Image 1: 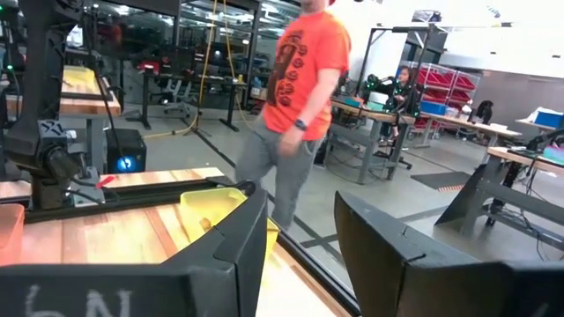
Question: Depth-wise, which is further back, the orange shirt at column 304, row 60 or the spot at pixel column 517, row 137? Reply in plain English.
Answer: Between the orange shirt at column 304, row 60 and the spot at pixel column 517, row 137, the more distant from the lens is the spot at pixel column 517, row 137.

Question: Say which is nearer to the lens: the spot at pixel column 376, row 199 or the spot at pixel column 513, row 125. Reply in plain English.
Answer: Of the spot at pixel column 376, row 199 and the spot at pixel column 513, row 125, the one in front from the camera's view is the spot at pixel column 376, row 199.

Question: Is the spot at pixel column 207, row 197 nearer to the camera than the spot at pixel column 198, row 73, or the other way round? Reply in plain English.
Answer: Of the spot at pixel column 198, row 73 and the spot at pixel column 207, row 197, the shallower in depth is the spot at pixel column 207, row 197.

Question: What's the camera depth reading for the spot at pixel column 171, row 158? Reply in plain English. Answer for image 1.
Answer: The z-distance from the camera to the spot at pixel column 171, row 158 is 3.07 meters.

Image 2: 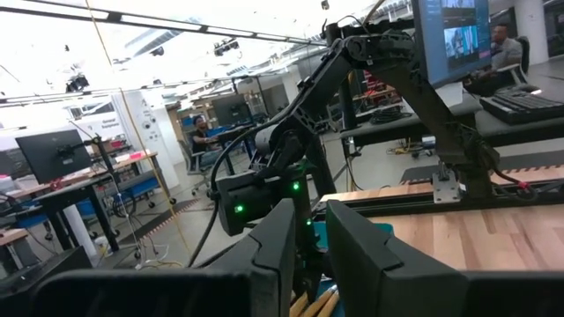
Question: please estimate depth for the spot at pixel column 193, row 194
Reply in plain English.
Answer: The camera is separated from the spot at pixel column 193, row 194 by 5.15 meters.

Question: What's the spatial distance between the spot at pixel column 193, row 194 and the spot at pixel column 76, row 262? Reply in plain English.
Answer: Between the spot at pixel column 193, row 194 and the spot at pixel column 76, row 262, the distance is 3.05 meters.

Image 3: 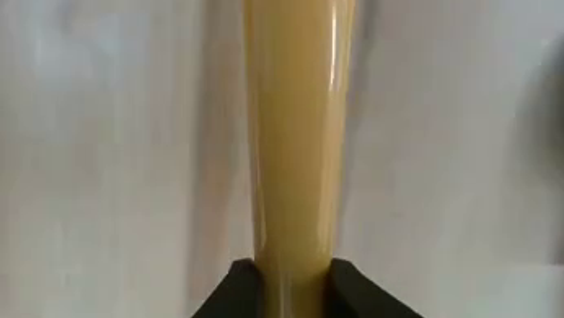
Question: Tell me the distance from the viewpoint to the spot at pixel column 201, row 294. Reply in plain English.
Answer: The spot at pixel column 201, row 294 has a depth from the camera of 0.16 meters.

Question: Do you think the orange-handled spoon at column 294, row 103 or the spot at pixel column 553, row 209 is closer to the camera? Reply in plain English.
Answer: Between the orange-handled spoon at column 294, row 103 and the spot at pixel column 553, row 209, the lens is nearest to the orange-handled spoon at column 294, row 103.

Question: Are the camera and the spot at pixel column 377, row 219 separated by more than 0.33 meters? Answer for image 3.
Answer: no

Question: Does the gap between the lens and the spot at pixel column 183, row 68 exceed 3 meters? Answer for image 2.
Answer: yes

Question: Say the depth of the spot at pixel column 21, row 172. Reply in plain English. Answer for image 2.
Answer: Looking through the camera, the spot at pixel column 21, row 172 is about 3.83 meters away.

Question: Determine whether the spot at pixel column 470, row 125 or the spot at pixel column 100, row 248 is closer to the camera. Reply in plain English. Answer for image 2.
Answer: In the depth comparison of the spot at pixel column 470, row 125 and the spot at pixel column 100, row 248, the closer one is the spot at pixel column 470, row 125.

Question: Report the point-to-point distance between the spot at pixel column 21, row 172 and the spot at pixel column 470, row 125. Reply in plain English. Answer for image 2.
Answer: Between the spot at pixel column 21, row 172 and the spot at pixel column 470, row 125, the distance is 5.09 meters.

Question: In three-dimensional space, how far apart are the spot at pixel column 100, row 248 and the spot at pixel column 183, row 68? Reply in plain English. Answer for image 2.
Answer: The Euclidean distance from the spot at pixel column 100, row 248 to the spot at pixel column 183, row 68 measures 3.53 meters.

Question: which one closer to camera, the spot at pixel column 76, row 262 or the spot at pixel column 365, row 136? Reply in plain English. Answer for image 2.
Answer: Comparing the spot at pixel column 76, row 262 and the spot at pixel column 365, row 136, the smaller distance from the camera belongs to the spot at pixel column 365, row 136.

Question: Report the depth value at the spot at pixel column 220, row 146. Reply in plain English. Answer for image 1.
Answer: The spot at pixel column 220, row 146 has a depth from the camera of 3.73 meters.

